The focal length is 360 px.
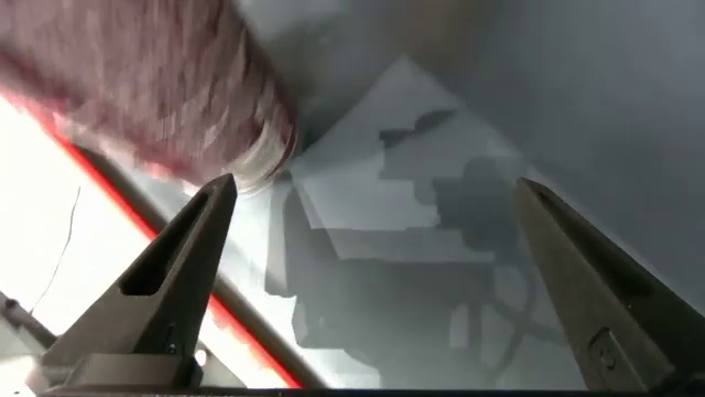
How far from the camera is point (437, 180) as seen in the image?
0.18 metres

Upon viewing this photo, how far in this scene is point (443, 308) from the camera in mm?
172

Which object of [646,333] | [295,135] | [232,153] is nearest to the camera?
[646,333]

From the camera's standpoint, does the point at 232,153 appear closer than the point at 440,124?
Yes

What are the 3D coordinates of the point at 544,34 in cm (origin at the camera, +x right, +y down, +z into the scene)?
(10.6, -8.9, 19.5)

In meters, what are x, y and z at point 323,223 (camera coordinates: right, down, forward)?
(-0.014, 0.013, 0.179)

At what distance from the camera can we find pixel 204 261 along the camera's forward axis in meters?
0.10

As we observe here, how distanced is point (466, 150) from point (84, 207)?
0.20m

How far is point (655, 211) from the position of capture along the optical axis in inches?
7.10

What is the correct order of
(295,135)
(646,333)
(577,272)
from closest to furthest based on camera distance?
(646,333)
(577,272)
(295,135)

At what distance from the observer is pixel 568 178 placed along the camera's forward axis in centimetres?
18.3

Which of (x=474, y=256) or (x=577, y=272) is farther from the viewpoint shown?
(x=474, y=256)

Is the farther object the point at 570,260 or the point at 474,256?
the point at 474,256

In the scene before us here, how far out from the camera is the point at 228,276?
0.574 feet

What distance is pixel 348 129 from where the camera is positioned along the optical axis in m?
0.19

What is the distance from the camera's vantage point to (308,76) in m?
0.19

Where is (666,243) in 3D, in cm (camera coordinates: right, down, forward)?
(15.8, 2.3, 17.8)

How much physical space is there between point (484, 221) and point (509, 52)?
3.68 inches

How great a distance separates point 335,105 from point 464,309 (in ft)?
0.40

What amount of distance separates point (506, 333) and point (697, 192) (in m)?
0.12

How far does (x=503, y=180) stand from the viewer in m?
0.18

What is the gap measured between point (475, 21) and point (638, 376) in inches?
7.23
